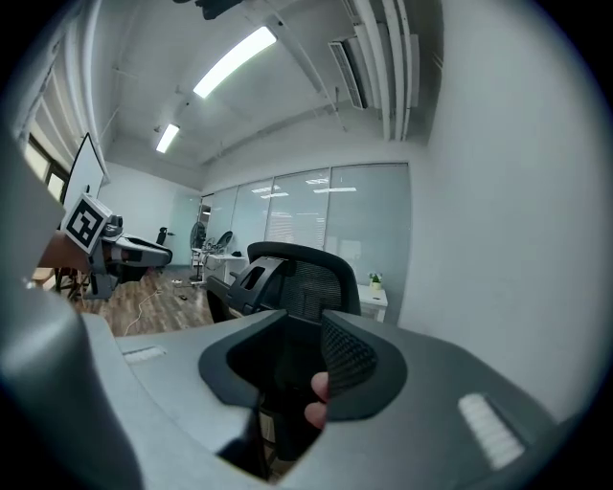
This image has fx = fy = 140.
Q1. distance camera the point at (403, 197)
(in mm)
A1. 1515 millimeters

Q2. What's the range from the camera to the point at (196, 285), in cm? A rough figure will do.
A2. 267 centimeters

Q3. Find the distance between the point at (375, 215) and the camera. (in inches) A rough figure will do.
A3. 65 inches

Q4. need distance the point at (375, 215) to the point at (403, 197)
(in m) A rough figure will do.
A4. 0.41 meters

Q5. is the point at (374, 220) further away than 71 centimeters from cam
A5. yes

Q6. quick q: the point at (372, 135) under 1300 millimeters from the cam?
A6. no

